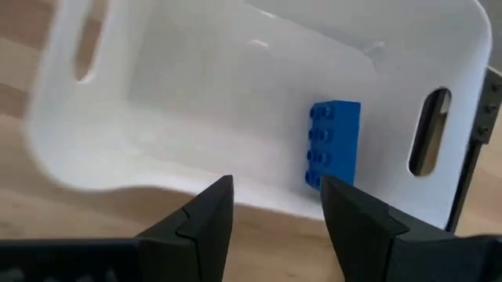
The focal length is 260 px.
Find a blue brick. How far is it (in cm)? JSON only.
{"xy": [333, 144], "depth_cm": 17.8}
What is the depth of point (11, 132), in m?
0.16
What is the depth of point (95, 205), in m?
0.17
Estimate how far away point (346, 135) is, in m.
0.18
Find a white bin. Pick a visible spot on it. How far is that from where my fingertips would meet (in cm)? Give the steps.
Where the fingertips would meet: pixel (280, 185), depth ~ 10.9 cm
White bin: pixel (259, 86), depth ~ 19.7 cm
Ahead = object depth - fingertip depth = 19.7 - 10.9 = 8.8 cm
Right of the fingertips ~ -0.8 cm
Down from the fingertips ~ -6.1 cm
Straight-line distance = sqrt(ahead**2 + right**2 + down**2) = sqrt(8.8**2 + (-0.8)**2 + (-6.1)**2) = 10.7 cm
